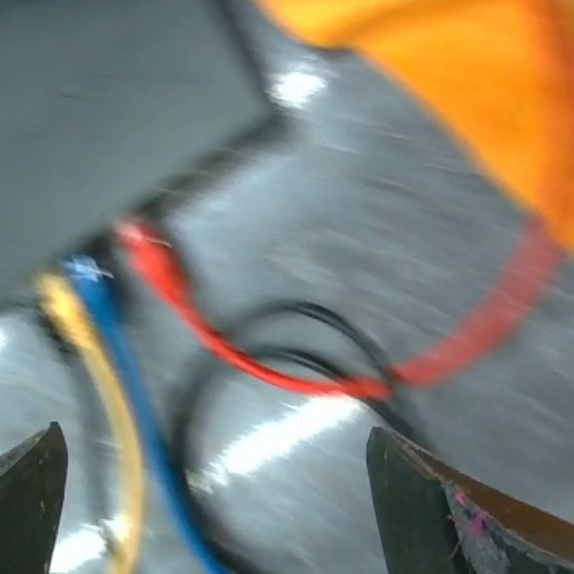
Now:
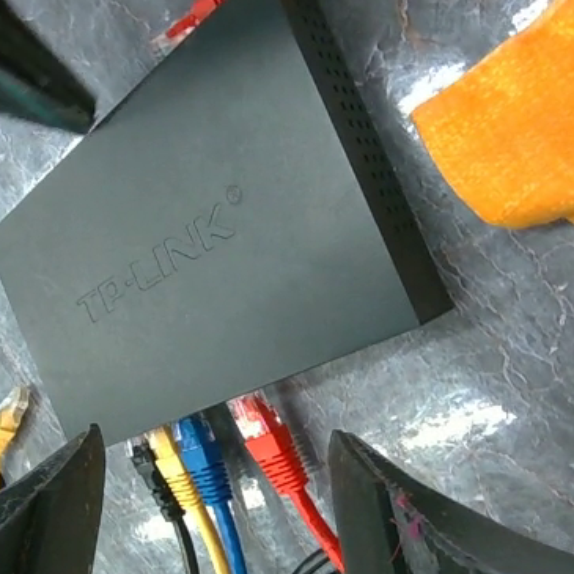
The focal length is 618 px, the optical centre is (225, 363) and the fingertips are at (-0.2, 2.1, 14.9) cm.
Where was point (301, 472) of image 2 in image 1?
[187, 289]
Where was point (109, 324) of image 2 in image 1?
[5, 177]
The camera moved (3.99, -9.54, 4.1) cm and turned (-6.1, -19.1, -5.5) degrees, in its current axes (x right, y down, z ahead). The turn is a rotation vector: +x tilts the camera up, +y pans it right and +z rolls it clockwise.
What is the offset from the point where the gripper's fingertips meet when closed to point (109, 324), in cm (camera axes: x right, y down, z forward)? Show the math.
Match in image 1: (5, 177)
Lens distortion: small
Without the rotation = (5, 177) rotated by (6.1, 19.1, 5.5) degrees = (237, 104)
Parallax in y = 104 - 324 = -220 px
Pixels from centre = 104 - 363 = -259 px
Depth = (focal length * move down - pixels from centre * move ahead) / parallax = (618 * (-9.54) - (-259) * 4.1) / (-220) = (-5895.72 - (-1061.9)) / (-220) = -4833.82 / (-220) = 22.0 cm
Right of the camera = (x - centre x) * depth / focal length = (109 - 225) * 22.0 / 618 = -4.1 cm
Down from the camera = (y - centre y) * depth / focal length = (324 - 363) * 22.0 / 618 = -1.4 cm
From the fingertips = (right, down, depth) - fingertips = (-4.1, -1.4, 22.0) - (-0.2, 2.1, 14.9) = (-3.9, -3.5, 7.1) cm
Would closing now pinch that exact spot? no
